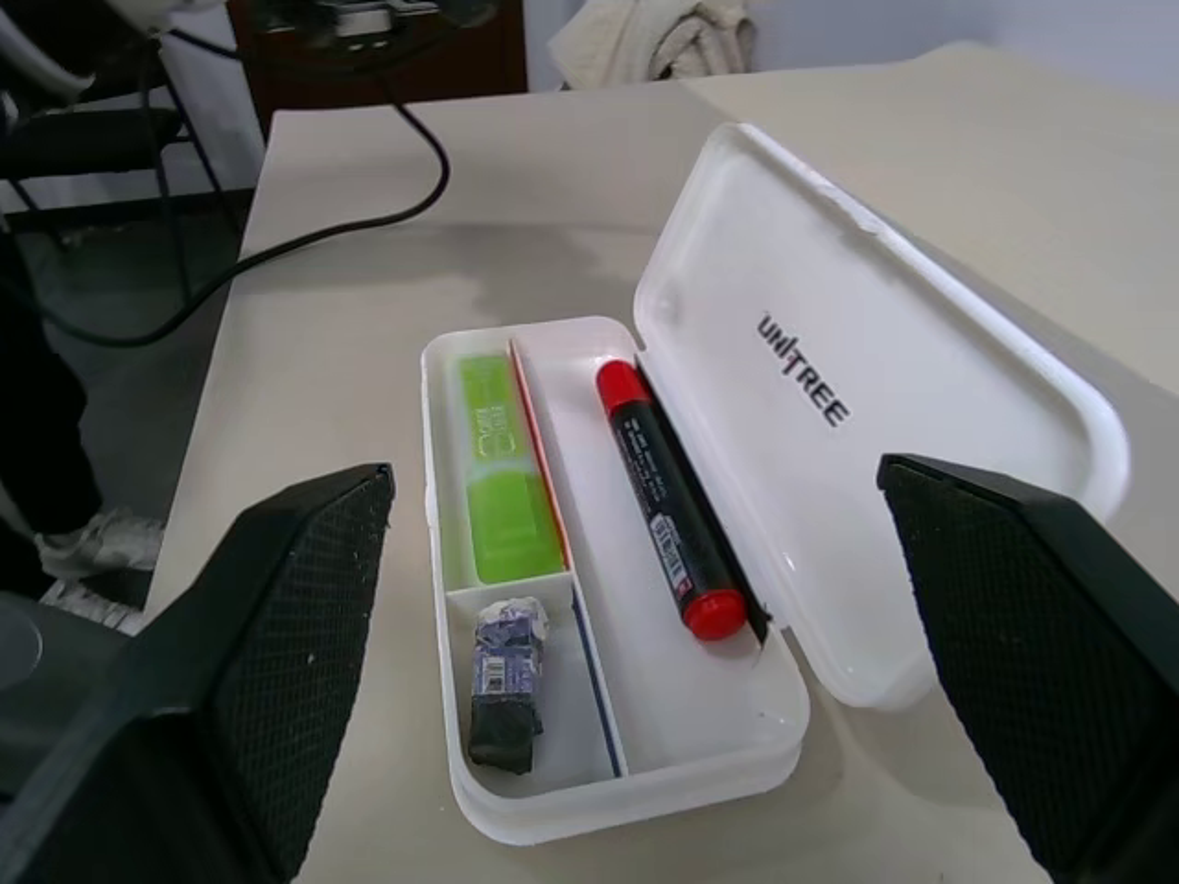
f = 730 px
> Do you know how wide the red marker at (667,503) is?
16 mm
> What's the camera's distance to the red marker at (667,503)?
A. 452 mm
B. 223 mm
B.
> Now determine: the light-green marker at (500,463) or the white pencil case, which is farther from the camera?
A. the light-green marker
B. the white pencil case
A.
